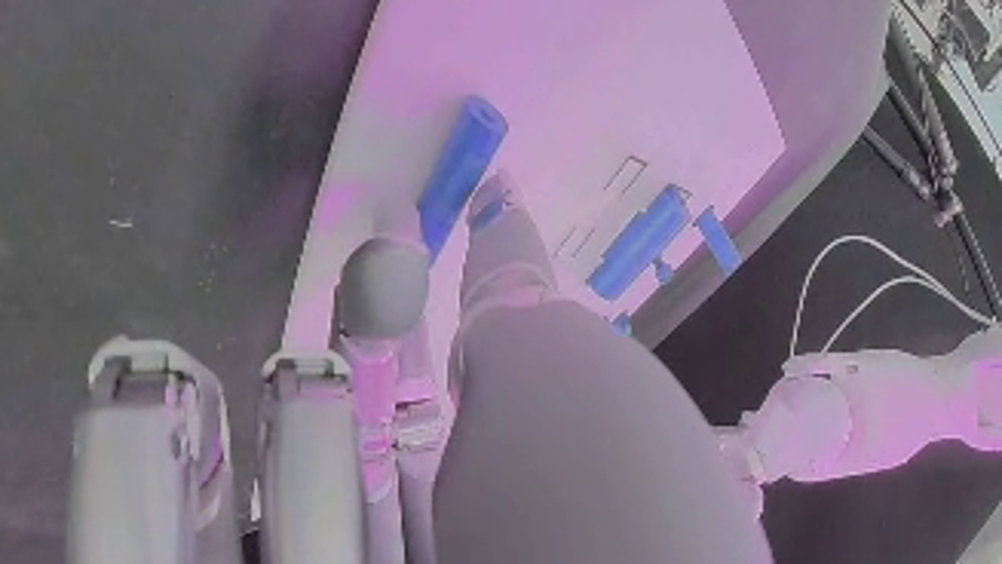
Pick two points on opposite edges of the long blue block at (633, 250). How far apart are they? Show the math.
Physical span ≈ 6.3 cm
Edges: (595, 292), (682, 197)
Span in pixels = √((682 - 595)² + (292 - 197)²) = 129 px
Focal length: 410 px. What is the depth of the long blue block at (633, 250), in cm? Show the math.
Depth = focal length × physical span / span in pixels = 410 × 6.3 / 129 = 20.0 cm
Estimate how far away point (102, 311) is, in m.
0.096
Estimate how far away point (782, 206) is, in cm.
51.5
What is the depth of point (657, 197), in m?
0.189
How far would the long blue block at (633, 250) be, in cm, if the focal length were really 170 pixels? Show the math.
Depth = focal length × physical span / span in pixels = 170 × 6.3 / 129 = 8.3 cm
